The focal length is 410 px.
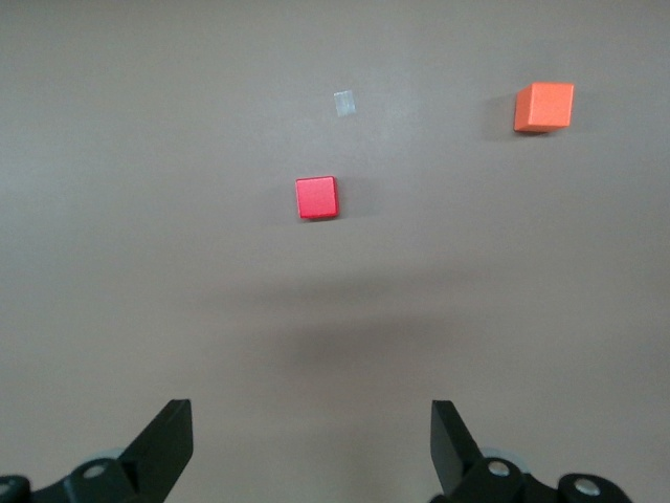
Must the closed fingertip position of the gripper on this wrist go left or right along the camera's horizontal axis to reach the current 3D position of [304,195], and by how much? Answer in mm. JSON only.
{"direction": "left", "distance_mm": 32}

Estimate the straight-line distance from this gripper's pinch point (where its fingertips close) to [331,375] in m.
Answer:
0.445

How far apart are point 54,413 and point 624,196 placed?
88.5cm

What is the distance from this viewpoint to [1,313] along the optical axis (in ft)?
1.960

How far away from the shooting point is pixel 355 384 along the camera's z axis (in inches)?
23.44

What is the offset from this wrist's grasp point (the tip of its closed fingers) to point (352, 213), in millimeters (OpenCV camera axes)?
(29, -120, 388)

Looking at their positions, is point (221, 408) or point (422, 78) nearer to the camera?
point (422, 78)

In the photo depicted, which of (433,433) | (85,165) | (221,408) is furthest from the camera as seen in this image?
(221,408)

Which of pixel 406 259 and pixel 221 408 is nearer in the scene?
pixel 406 259

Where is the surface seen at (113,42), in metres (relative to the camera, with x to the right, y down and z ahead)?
(-0.293, -0.278, 0.524)

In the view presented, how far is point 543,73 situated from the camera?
1.677 ft

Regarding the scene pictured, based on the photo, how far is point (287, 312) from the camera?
0.580 m

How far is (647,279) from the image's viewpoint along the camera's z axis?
1.810ft

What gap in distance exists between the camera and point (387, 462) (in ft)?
2.021

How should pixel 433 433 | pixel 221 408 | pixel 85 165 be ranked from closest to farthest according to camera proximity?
1. pixel 433 433
2. pixel 85 165
3. pixel 221 408

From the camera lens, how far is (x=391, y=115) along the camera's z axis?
528 mm

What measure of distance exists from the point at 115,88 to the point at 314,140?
0.898 ft

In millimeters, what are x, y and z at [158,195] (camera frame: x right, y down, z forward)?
(-248, -83, 558)

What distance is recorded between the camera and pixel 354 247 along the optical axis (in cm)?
56.0

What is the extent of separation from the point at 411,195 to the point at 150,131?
36.2 centimetres

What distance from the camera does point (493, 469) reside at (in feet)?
0.339

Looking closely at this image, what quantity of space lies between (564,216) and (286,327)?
1.352 ft

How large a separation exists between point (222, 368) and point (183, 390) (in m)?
0.072

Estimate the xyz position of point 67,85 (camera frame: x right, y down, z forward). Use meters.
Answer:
(-0.361, -0.227, 0.536)

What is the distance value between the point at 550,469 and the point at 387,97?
59.3 cm

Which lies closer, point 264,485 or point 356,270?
point 356,270

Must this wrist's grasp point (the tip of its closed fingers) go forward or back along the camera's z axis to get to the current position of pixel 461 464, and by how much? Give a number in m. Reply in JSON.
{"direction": "back", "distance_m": 0.050}
